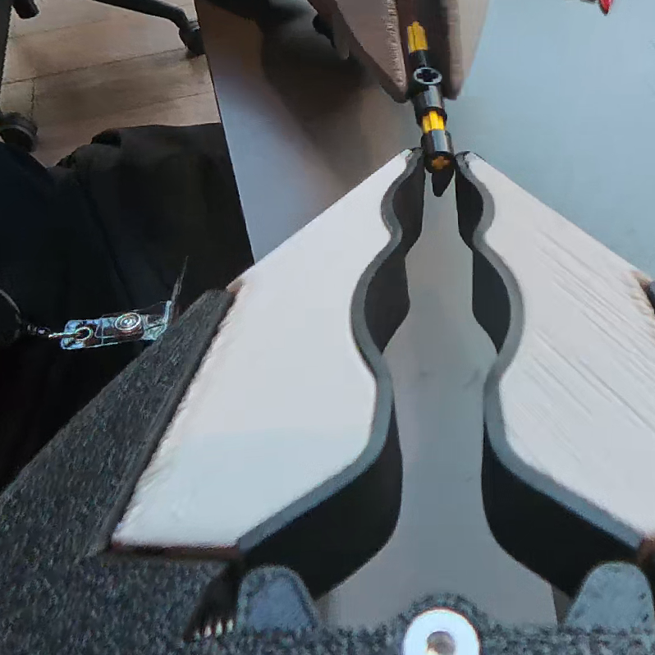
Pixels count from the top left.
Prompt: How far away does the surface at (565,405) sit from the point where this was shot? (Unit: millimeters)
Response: The surface at (565,405) sits about 76 mm away.

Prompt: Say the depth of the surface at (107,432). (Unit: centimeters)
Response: The depth is 8.2 cm.

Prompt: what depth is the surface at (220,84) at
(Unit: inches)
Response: That's 11.6 in.

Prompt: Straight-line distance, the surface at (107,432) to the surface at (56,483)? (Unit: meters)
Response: Roughly 0.007 m in a straight line.

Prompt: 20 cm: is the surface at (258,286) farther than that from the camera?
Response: nope

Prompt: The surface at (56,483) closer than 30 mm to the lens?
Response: nope

